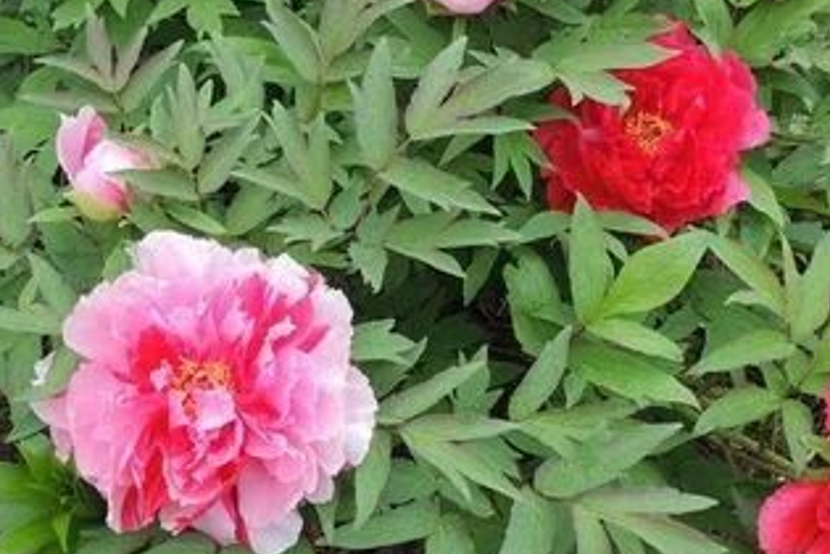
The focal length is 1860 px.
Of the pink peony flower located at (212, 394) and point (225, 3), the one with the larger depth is point (225, 3).
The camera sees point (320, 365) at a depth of 97.5 centimeters.
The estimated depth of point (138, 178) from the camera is 106.9 centimeters.
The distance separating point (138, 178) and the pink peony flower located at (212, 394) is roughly 17.5 centimeters.
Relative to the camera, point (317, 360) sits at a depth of 97.5 centimeters.
